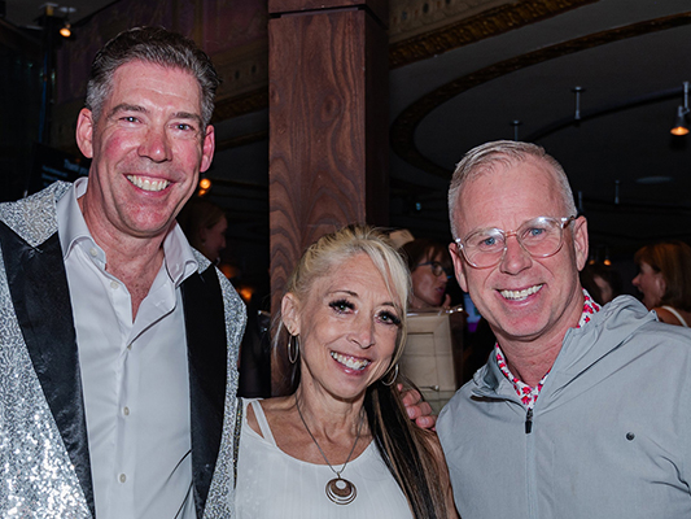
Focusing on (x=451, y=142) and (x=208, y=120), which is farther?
(x=451, y=142)

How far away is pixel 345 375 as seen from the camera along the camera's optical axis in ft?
6.72

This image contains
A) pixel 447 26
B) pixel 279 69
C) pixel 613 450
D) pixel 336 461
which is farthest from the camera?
pixel 447 26

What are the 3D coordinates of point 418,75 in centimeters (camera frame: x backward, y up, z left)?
(-665, 156, -62)

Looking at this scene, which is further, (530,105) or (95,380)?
(530,105)

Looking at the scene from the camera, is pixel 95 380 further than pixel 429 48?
No

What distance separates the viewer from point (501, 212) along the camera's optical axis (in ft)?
5.55

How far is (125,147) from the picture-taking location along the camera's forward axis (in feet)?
5.32

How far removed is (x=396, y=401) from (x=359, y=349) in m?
0.27

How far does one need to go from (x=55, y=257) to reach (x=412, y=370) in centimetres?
134

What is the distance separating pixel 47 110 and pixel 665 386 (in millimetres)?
5328

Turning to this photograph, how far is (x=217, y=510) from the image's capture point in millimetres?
1706

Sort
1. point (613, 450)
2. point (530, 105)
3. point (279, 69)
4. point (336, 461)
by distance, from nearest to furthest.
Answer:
point (613, 450) < point (336, 461) < point (279, 69) < point (530, 105)

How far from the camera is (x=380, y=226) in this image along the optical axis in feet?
8.38

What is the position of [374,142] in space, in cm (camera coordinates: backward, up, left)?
(-243, 37, -9)

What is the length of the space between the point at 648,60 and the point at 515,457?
5.76m

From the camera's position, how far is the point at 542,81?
6.97 meters

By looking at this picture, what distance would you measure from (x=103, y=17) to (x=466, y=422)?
217 inches

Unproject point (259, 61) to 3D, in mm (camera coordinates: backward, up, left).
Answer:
(-6331, 1613, 699)

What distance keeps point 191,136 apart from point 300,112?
30.6 inches

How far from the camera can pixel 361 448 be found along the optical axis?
6.96 ft

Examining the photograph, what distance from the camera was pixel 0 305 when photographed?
4.65 ft

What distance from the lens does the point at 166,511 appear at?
5.21ft
